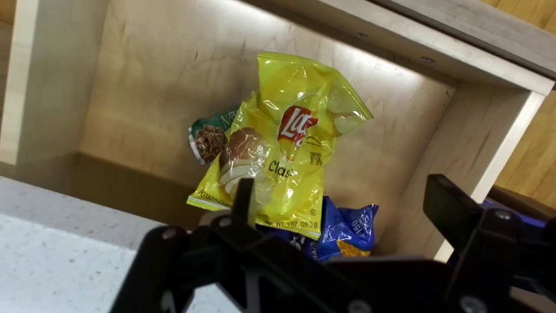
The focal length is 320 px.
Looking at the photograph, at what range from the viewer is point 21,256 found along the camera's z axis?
18.9cm

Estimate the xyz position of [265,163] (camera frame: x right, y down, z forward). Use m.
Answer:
(-0.013, 0.006, 0.281)

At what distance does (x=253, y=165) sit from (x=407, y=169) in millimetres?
177

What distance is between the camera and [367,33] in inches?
10.68

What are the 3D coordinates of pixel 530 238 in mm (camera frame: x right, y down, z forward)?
(87, 29, 112)

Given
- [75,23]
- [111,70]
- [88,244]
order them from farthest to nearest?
1. [111,70]
2. [75,23]
3. [88,244]

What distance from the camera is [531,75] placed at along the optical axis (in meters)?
0.240

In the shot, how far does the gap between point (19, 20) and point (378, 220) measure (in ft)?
1.187

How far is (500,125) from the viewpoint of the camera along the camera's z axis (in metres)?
0.255

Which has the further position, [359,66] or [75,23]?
[359,66]

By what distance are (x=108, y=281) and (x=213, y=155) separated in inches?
5.94

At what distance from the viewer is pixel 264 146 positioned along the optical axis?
0.282 meters

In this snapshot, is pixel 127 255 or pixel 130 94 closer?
pixel 127 255

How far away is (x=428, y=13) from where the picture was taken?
216 millimetres

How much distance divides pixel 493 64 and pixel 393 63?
9.8 centimetres

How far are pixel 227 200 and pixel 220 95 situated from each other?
0.110 m

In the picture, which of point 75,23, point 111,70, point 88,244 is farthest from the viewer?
point 111,70

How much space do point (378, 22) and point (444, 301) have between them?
0.667ft

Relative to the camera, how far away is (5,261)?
190 millimetres

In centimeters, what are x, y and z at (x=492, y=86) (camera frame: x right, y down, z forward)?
(18.7, -6.1, 28.0)

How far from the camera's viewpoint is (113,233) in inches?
7.84

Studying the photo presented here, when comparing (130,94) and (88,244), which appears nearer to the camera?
(88,244)

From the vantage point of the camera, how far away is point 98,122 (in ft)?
1.068
